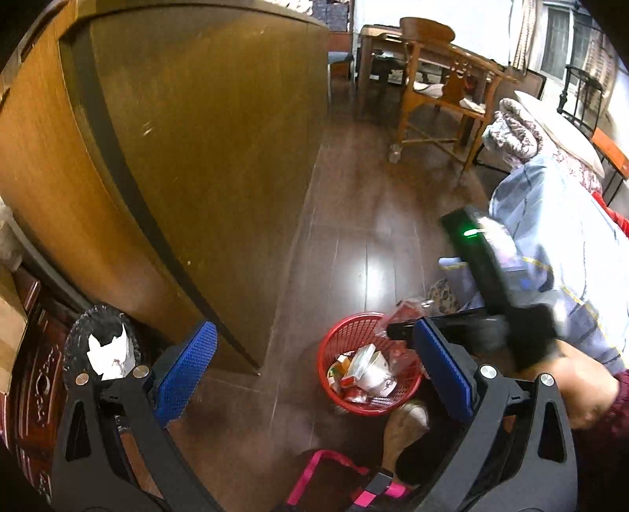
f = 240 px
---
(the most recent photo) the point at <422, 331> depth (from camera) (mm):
98
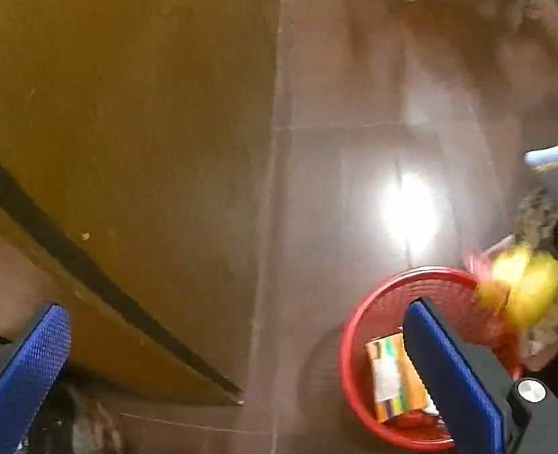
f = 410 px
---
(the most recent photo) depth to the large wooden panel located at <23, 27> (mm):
123
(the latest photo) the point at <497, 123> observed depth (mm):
793
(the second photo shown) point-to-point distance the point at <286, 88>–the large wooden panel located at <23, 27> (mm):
851
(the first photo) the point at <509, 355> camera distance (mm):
103
